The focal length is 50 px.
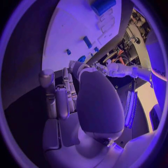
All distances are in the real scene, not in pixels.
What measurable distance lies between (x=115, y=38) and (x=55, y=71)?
20.29 inches

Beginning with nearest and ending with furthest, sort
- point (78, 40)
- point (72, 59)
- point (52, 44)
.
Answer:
point (52, 44) → point (78, 40) → point (72, 59)

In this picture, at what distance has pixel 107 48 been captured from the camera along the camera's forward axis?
1.459ft

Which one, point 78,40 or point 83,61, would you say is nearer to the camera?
point 78,40

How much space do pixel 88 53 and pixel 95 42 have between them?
0.086 metres

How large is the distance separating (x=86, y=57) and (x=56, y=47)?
0.258 m

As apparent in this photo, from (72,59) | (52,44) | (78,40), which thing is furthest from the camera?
(72,59)

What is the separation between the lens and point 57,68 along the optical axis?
0.752 feet

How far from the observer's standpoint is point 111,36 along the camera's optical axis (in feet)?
0.736

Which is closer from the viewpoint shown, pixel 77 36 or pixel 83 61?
pixel 77 36

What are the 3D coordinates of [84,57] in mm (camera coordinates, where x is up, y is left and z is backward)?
(139, -10, -299)

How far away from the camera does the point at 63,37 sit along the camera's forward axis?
102 millimetres

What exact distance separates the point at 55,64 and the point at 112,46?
649mm

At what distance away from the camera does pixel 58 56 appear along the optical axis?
0.512 feet

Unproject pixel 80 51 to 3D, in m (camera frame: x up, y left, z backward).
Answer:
(0.134, 0.014, -0.227)

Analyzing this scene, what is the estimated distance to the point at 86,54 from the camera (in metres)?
0.296

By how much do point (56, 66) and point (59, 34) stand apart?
0.140 m

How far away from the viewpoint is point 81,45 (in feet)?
0.598

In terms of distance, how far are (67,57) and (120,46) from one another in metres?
0.795

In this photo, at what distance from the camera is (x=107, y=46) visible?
0.377 m

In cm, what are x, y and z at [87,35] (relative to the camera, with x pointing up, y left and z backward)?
(15.4, -2.1, -15.0)

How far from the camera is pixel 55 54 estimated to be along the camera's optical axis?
0.138 m

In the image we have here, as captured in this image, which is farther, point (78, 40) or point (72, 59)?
point (72, 59)
